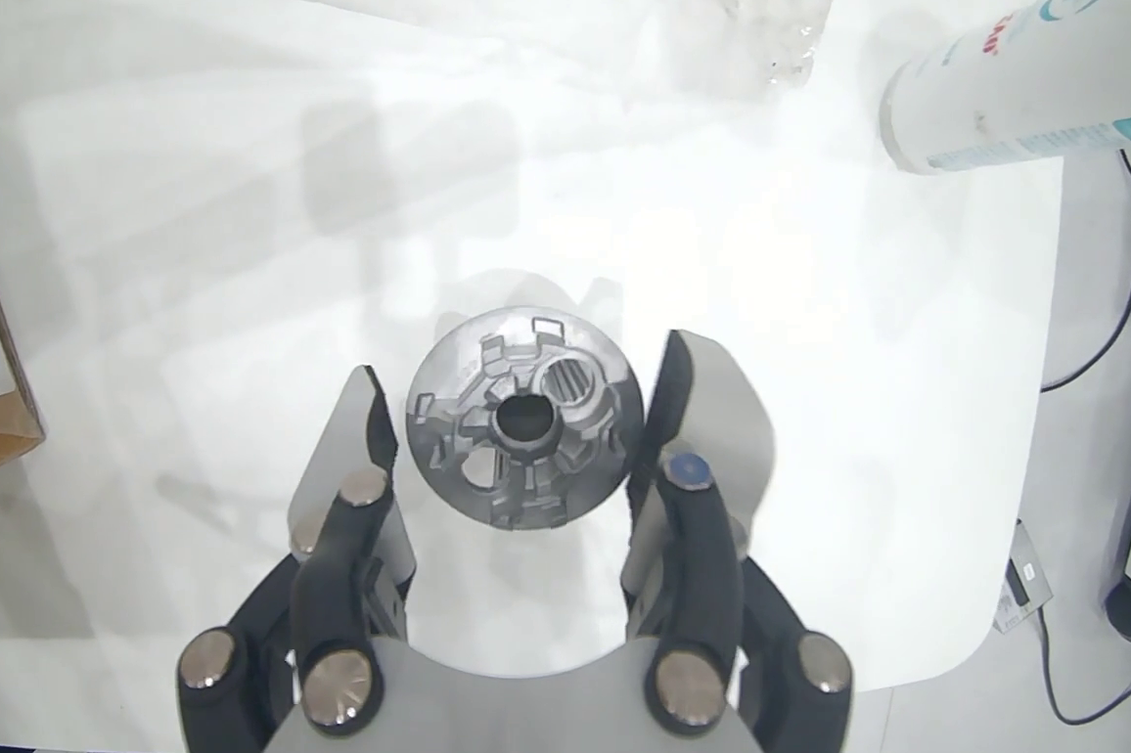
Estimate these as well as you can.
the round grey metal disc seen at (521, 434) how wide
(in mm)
54 millimeters
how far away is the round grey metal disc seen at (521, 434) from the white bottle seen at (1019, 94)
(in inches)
5.8 inches
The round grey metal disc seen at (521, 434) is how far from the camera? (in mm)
109 millimeters
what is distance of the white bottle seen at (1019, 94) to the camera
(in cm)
10.0 centimeters
